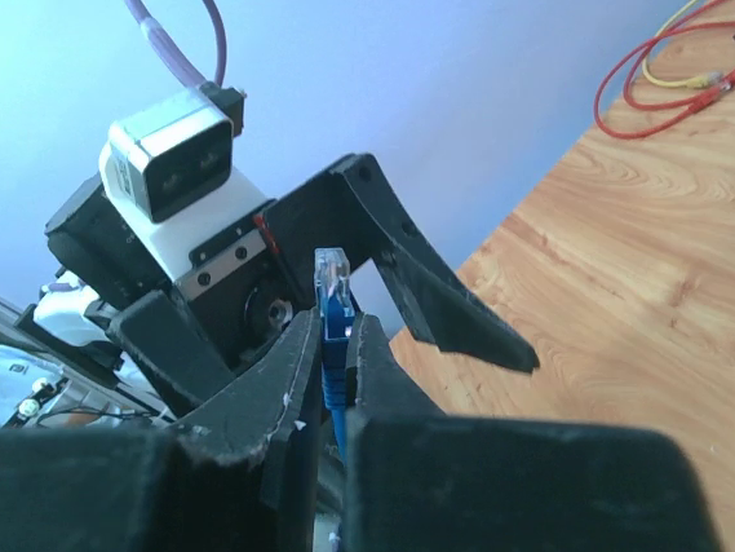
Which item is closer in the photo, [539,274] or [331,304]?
[331,304]

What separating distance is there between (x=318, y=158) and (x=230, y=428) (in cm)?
69.2

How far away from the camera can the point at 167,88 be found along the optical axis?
25.36 inches

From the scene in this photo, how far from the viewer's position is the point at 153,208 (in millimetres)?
216

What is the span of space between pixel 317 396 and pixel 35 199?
69.4 centimetres

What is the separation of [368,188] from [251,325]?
0.081 m

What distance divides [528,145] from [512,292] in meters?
0.245

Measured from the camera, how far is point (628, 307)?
513 millimetres

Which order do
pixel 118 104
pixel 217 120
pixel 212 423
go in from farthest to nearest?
pixel 118 104 → pixel 217 120 → pixel 212 423

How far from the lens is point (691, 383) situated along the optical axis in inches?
16.62

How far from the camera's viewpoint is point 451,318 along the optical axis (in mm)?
251

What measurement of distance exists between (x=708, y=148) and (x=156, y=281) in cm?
54.4

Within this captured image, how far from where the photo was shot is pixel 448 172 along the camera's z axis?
77.8cm

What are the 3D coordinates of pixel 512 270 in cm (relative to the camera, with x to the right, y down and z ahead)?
(17.7, -0.7, 68.6)

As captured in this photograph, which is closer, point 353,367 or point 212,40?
point 353,367

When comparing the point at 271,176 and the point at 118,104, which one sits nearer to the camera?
the point at 118,104

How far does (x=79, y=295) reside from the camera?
44.6 cm

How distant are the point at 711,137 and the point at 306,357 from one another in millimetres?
602

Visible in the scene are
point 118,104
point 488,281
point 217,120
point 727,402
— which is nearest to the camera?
point 217,120

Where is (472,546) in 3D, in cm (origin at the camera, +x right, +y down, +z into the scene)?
(0.6, 1.4, 3.0)

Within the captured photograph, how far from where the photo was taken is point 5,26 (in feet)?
1.910

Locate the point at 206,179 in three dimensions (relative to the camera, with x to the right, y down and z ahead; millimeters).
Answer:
(-67, -40, 228)

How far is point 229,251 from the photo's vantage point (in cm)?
23.5
